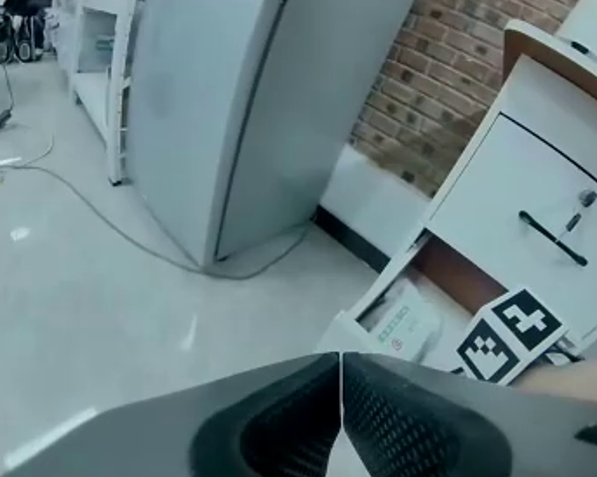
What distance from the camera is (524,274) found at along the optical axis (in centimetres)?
29.9

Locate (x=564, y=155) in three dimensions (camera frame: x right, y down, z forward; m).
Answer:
(0.332, -0.104, 0.221)

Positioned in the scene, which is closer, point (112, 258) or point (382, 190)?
point (112, 258)

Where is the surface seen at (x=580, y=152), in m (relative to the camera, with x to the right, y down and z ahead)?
(0.347, -0.107, 0.205)

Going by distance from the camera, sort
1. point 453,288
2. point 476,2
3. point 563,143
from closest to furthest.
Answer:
point 563,143 < point 453,288 < point 476,2

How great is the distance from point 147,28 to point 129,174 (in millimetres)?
524

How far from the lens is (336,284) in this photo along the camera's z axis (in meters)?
0.97

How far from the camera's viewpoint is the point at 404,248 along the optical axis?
423mm

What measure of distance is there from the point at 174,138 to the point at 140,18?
43.6cm

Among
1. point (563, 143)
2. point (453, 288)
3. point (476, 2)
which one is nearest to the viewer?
point (563, 143)

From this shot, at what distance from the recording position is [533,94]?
22.3 centimetres

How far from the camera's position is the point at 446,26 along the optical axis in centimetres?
64.9

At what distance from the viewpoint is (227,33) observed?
16.35 inches

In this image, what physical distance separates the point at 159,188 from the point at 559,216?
941mm

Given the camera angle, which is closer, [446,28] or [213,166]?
[213,166]

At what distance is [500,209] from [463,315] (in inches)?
11.12

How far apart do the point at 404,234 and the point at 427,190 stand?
0.639ft

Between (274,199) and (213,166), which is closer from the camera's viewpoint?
(213,166)

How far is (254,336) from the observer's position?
2.413 feet

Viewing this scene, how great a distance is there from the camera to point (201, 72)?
19.32 inches

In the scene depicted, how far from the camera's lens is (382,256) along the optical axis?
106.1 centimetres

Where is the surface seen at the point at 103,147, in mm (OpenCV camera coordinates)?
(-930, -414, 1086)

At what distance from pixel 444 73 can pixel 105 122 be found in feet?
4.25
